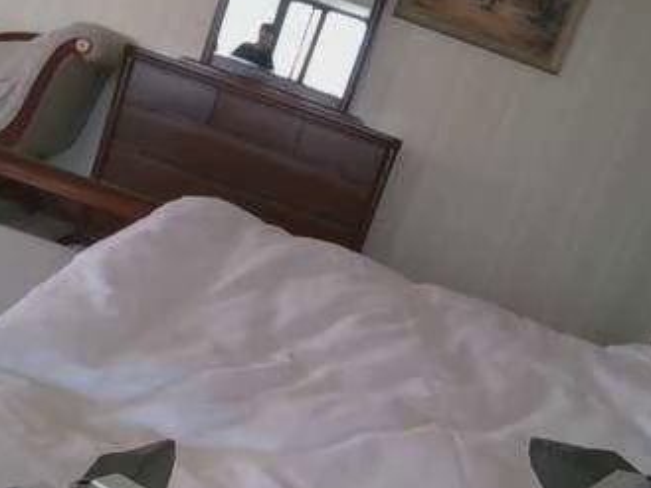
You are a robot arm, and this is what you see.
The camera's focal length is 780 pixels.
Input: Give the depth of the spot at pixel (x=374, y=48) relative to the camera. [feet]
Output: 11.7
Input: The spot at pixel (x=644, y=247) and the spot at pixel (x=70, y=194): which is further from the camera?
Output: spot at pixel (x=644, y=247)
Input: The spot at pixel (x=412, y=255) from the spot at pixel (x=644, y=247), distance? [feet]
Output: 3.6
